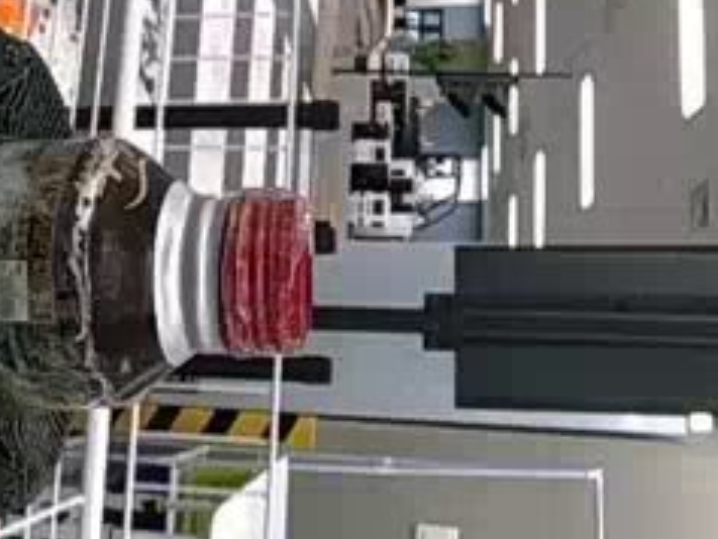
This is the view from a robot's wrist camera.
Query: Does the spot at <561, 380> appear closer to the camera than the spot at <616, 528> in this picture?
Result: Yes.
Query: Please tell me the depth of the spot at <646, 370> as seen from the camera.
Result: 128 cm.
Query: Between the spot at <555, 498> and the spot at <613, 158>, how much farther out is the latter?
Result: 341 cm.
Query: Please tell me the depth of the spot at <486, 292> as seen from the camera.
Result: 134 cm.
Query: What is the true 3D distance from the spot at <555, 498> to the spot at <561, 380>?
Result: 77 cm.
